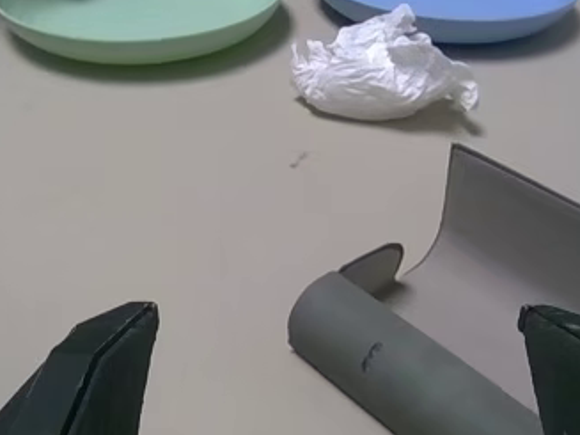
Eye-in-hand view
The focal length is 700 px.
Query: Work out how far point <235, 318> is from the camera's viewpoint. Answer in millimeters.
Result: I'd say 255 mm.
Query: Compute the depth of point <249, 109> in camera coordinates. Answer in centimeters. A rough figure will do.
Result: Estimated at 38 cm.
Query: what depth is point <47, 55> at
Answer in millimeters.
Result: Its depth is about 423 mm.
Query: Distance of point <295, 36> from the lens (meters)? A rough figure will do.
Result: Somewhere near 0.47 m.
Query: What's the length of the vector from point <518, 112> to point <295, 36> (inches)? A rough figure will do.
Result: About 6 in apart.
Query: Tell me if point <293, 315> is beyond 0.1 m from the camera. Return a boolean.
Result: True
